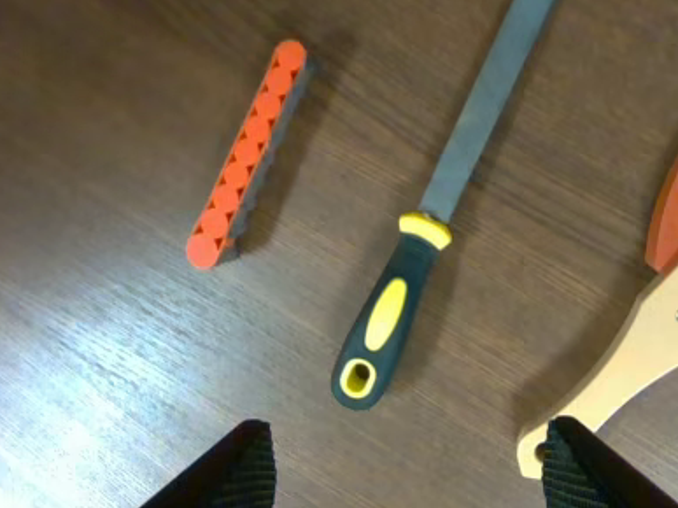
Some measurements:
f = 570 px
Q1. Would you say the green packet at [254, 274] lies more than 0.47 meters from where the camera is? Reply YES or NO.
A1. This image doesn't seem to have a green packet in it.

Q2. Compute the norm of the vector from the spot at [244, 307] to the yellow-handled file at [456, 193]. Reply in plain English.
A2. Between the spot at [244, 307] and the yellow-handled file at [456, 193], the distance is 0.134 meters.

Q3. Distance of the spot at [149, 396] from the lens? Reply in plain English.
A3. From the viewpoint of this photo, the spot at [149, 396] is 0.350 meters away.

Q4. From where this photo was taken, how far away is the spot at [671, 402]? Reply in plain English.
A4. The camera sees the spot at [671, 402] at a depth of 0.246 meters.

